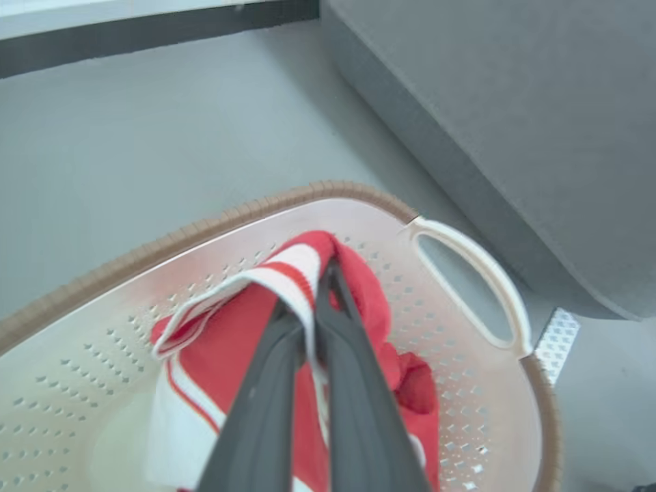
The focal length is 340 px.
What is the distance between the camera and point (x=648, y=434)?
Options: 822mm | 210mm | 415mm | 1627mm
415mm

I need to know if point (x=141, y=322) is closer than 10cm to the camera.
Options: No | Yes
No

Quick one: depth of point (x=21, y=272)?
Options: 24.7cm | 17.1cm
24.7cm

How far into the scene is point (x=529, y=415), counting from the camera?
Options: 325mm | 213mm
213mm

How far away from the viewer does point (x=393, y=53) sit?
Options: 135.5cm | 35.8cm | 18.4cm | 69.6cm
35.8cm

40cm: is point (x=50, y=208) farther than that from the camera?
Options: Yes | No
No

